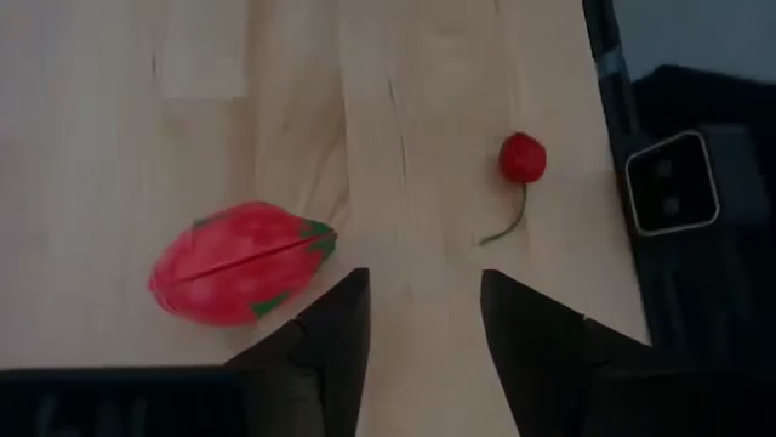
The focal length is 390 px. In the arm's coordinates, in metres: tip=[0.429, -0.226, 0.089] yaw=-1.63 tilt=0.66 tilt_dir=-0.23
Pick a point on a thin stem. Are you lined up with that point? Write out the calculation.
Thin stem: at (505, 232)
Going straight down, the gripper lands at: (389, 314)
Error right in the picture ≈ 0.062 m
Error up in the picture ≈ 0.043 m
Picture right, in the arm's axes = (cos(yaw), sin(yaw)) = (cos(-1.63), sin(-1.63)) = (-0.059, -0.998)
Picture up, in the arm's axes = (-sin(yaw), cos(yaw)) = (0.998, -0.059)
Move = error right · picture right + error up · picture up = 0.062 · (-0.059, -0.998) + 0.043 · (0.998, -0.059) = (0.039, -0.064) m
New position = tip + move = (0.429, -0.226) + (0.039, -0.064) = (0.468, -0.290) m
Distance to move = √(0.039² + (-0.064)²) = 0.075 m
Lined up (within 0.02 m)? 0.075 ≥ 0.02, so no
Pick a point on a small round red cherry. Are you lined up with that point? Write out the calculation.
Small round red cherry: at (524, 153)
Going straight down, the gripper lands at: (389, 314)
Error right in the picture ≈ 0.065 m
Error up in the picture ≈ 0.077 m
Picture right, in the arm's axes = (cos(yaw), sin(yaw)) = (cos(-1.63), sin(-1.63)) = (-0.059, -0.998)
Picture up, in the arm's axes = (-sin(yaw), cos(yaw)) = (0.998, -0.059)
Move = error right · picture right + error up · picture up = 0.065 · (-0.059, -0.998) + 0.077 · (0.998, -0.059) = (0.073, -0.069) m
New position = tip + move = (0.429, -0.226) + (0.073, -0.069) = (0.502, -0.295) m
Distance to move = √(0.073² + (-0.069)²) = 0.100 m
Lined up (within 0.02 m)? 0.100 ≥ 0.02, so no
